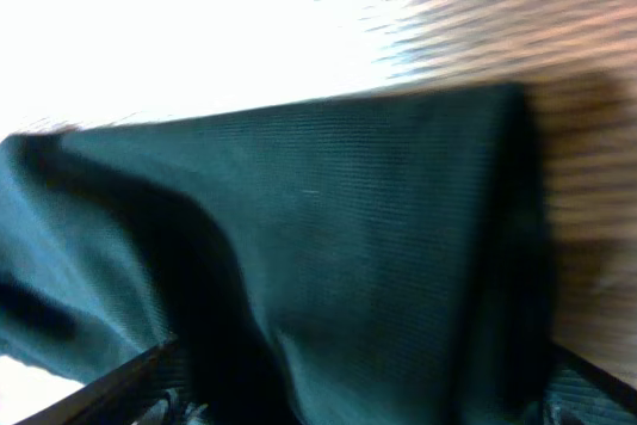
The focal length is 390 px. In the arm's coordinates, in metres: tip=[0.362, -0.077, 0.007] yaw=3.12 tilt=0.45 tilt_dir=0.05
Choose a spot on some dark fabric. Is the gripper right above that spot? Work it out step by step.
Dark fabric: at (314, 234)
Where the gripper would land: (366, 356)
Error right in the picture ≈ -0.020 m
Error up in the picture ≈ 0.024 m
Picture right, in the arm's axes = (cos(yaw), sin(yaw)) = (cos(3.12), sin(3.12)) = (-1.000, 0.022)
Picture up, in the arm's axes = (-sin(yaw), cos(yaw)) = (-0.022, -1.000)
Move = error right * picture right + error up * picture up = -0.020 * (-1.000, 0.022) + 0.024 * (-0.022, -1.000) = (0.019, -0.024) m
New position = tip + move = (0.362, -0.077) + (0.019, -0.024) = (0.381, -0.101) m
Distance to move = sqrt(0.019^2 + (-0.024)^2) = 0.031 m
Lined up (within 0.02 m)? 0.031 >= 0.02, so no
